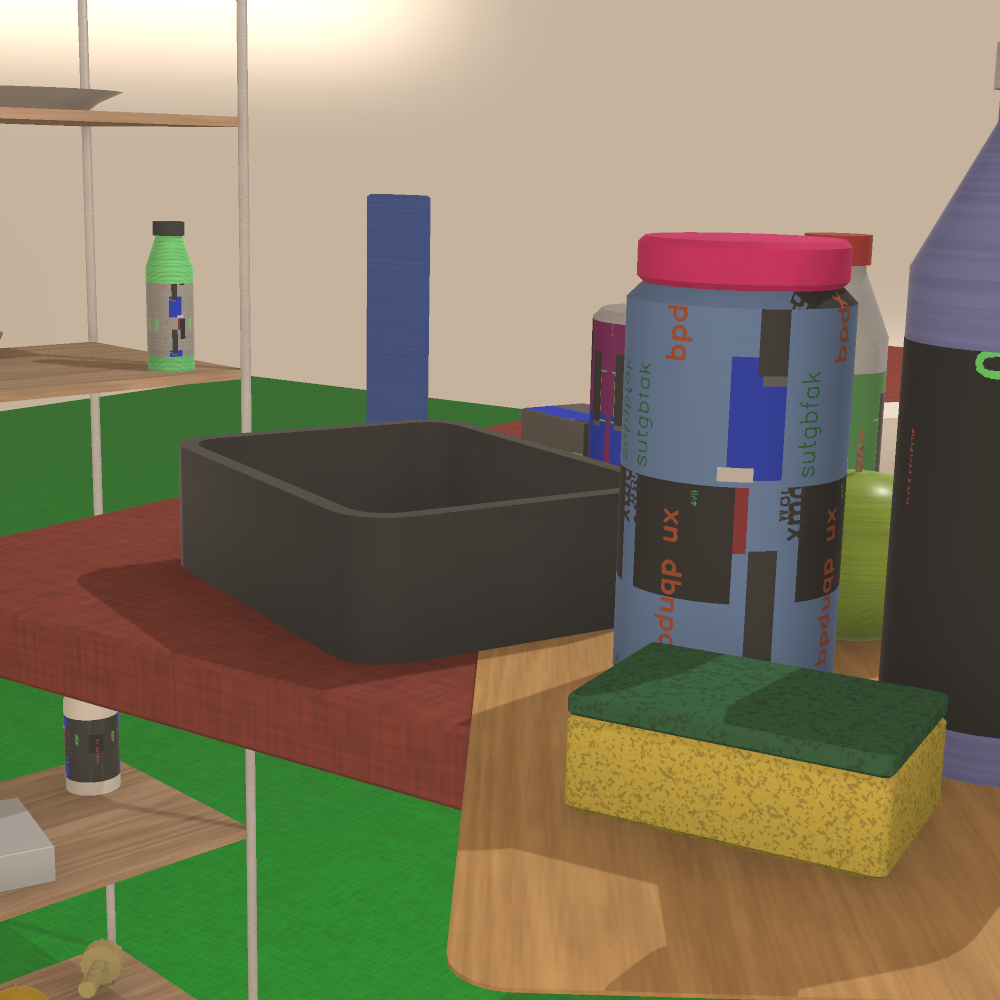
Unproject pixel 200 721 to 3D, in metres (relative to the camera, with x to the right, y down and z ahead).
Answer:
(-0.108, 0.080, 0.574)

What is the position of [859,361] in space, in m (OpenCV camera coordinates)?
(0.158, -0.061, 0.698)

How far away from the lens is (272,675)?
0.556 meters

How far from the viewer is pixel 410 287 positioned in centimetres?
256.6

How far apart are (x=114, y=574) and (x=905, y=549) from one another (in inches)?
13.93

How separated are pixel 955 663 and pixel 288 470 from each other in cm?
35.2

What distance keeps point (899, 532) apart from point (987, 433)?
0.045 meters

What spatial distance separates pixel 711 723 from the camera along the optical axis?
1.367ft

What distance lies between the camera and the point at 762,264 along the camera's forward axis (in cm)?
48.9

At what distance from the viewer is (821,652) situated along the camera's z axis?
0.526m

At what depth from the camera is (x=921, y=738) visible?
41.8 cm

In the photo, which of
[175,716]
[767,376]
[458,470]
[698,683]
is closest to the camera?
[698,683]

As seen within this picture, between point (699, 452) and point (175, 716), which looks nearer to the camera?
point (699, 452)

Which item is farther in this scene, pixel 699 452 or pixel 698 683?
pixel 699 452

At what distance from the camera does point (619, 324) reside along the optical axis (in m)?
0.719

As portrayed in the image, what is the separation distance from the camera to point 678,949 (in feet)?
1.202

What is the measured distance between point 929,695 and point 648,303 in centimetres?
15.2
